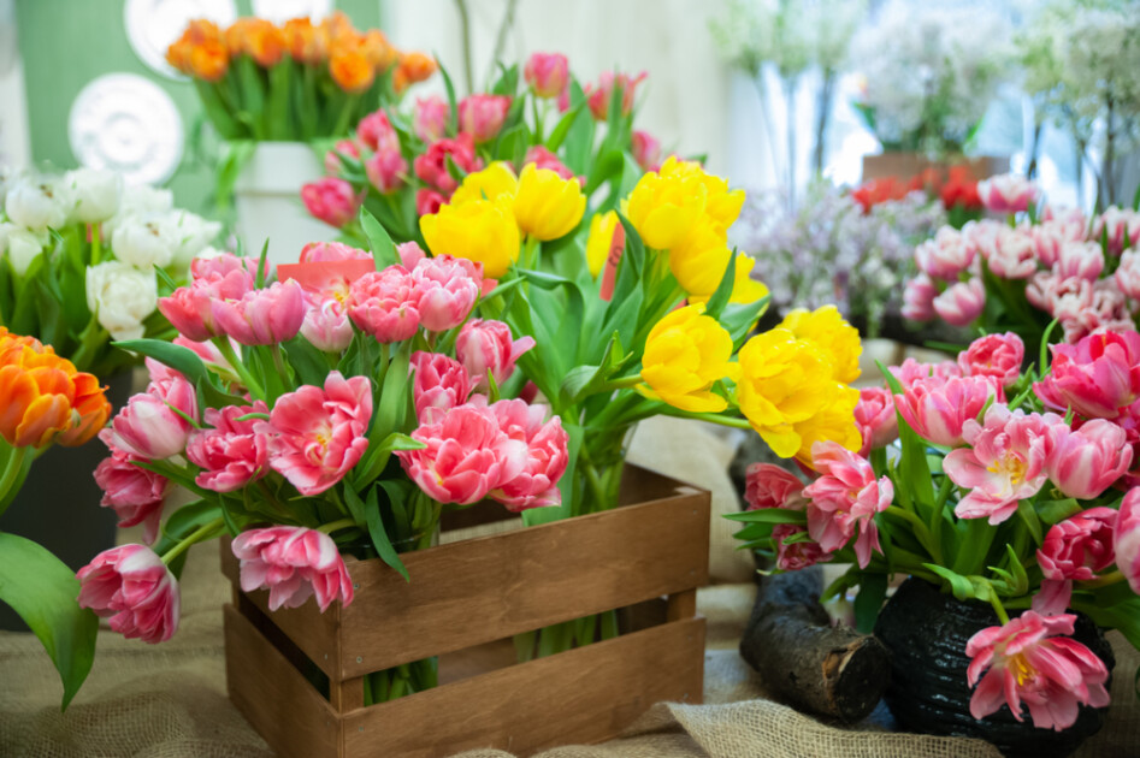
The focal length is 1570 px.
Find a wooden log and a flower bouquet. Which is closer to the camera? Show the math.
Wooden log: at (813, 651), depth ≈ 116.9 cm
Flower bouquet: at (482, 140), depth ≈ 154.4 cm
Compare the depths: 116.9 < 154.4
Closer to the camera: wooden log
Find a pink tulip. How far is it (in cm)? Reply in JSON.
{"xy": [1034, 670], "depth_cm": 102.4}
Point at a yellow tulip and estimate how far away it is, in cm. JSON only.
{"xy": [687, 360], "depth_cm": 103.0}
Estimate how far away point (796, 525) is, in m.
1.152
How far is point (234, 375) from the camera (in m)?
1.066
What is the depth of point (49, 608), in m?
1.042
